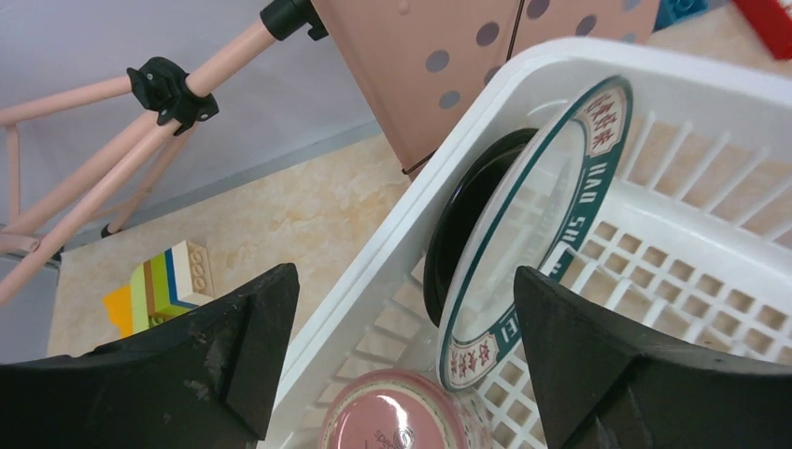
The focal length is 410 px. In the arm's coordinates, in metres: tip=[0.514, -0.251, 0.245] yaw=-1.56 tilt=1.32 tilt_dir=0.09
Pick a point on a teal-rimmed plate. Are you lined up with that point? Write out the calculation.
Teal-rimmed plate: at (545, 201)
Where the gripper would land if it went straight down: (471, 352)
Error right in the picture ≈ 0.066 m
Error up in the picture ≈ 0.079 m
Picture right, in the arm's axes = (cos(yaw), sin(yaw)) = (cos(-1.56), sin(-1.56)) = (0.011, -1.000)
Picture up, in the arm's axes = (-sin(yaw), cos(yaw)) = (1.000, 0.011)
Move = error right × picture right + error up × picture up = 0.066 × (0.011, -1.000) + 0.079 × (1.000, 0.011) = (0.080, -0.065) m
Goal = tip + move = (0.514, -0.251) + (0.080, -0.065) = (0.594, -0.316) m
Distance to move = √(0.080² + (-0.065)²) = 0.103 m
Lined up (within 0.02 m)? 0.103 ≥ 0.02, so no
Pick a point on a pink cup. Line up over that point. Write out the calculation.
Pink cup: at (394, 412)
Where the gripper would land if it went straight down: (471, 352)
Error right in the picture ≈ -0.030 m
Error up in the picture ≈ -0.046 m
Picture right, in the arm's axes = (cos(yaw), sin(yaw)) = (cos(-1.56), sin(-1.56)) = (0.011, -1.000)
Picture up, in the arm's axes = (-sin(yaw), cos(yaw)) = (1.000, 0.011)
Move = error right × picture right + error up × picture up = -0.030 × (0.011, -1.000) + (-0.046) × (1.000, 0.011) = (-0.046, 0.029) m
Goal = tip + move = (0.514, -0.251) + (-0.046, 0.029) = (0.468, -0.222) m
Distance to move = √((-0.046)² + 0.029²) = 0.054 m
Lined up before the move (within 0.02 m)? 0.054 ≥ 0.02, so no
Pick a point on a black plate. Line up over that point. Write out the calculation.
Black plate: at (482, 178)
Where the gripper would land if it went straight down: (471, 352)
Error right in the picture ≈ 0.028 m
Error up in the picture ≈ 0.081 m
Picture right, in the arm's axes = (cos(yaw), sin(yaw)) = (cos(-1.56), sin(-1.56)) = (0.011, -1.000)
Picture up, in the arm's axes = (-sin(yaw), cos(yaw)) = (1.000, 0.011)
Move = error right × picture right + error up × picture up = 0.028 × (0.011, -1.000) + 0.081 × (1.000, 0.011) = (0.081, -0.027) m
Goal = tip + move = (0.514, -0.251) + (0.081, -0.027) = (0.595, -0.278) m
Distance to move = √(0.081² + (-0.027)²) = 0.085 m
Lined up before the move (within 0.02 m)? 0.085 ≥ 0.02, so no
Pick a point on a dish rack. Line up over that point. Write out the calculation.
Dish rack: at (688, 240)
Where the gripper would land if it went straight down: (471, 352)
Error right in the picture ≈ 0.173 m
Error up in the picture ≈ 0.074 m
Picture right, in the arm's axes = (cos(yaw), sin(yaw)) = (cos(-1.56), sin(-1.56)) = (0.011, -1.000)
Picture up, in the arm's axes = (-sin(yaw), cos(yaw)) = (1.000, 0.011)
Move = error right × picture right + error up × picture up = 0.173 × (0.011, -1.000) + 0.074 × (1.000, 0.011) = (0.076, -0.172) m
Goal = tip + move = (0.514, -0.251) + (0.076, -0.172) = (0.590, -0.423) m
Distance to move = √(0.076² + (-0.172)²) = 0.188 m
Lined up before the move (within 0.02 m)? 0.188 ≥ 0.02, so no
